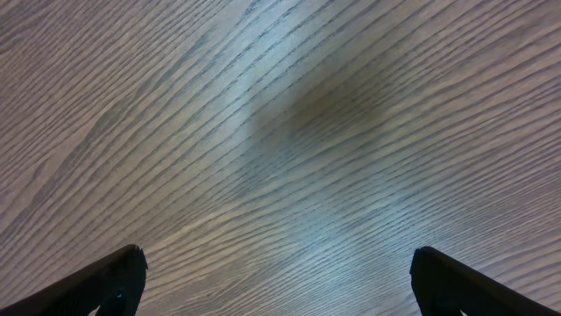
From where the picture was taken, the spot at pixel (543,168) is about 0.216 meters away.
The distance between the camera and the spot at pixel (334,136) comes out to 0.223 meters.
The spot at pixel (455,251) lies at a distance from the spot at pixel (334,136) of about 0.149 meters.
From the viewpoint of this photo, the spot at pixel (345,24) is 0.197 meters away.
